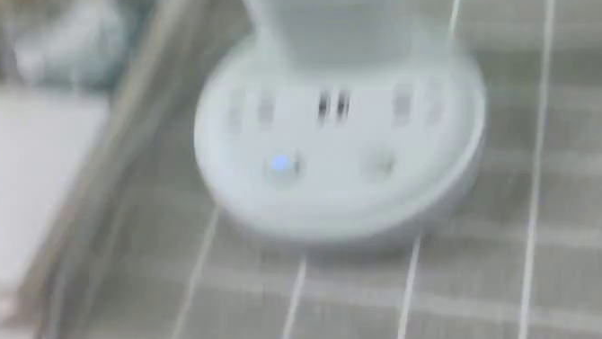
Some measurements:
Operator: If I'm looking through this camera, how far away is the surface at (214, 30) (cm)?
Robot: Close to 44.0 centimetres.
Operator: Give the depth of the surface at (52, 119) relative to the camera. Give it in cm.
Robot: Its depth is about 37.9 centimetres.
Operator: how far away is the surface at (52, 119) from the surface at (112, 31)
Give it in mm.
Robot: approx 55 millimetres
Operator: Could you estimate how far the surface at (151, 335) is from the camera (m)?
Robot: 0.344 metres or so.
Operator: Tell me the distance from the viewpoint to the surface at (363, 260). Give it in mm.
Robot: Approximately 344 millimetres.
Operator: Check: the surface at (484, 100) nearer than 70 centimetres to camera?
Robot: yep
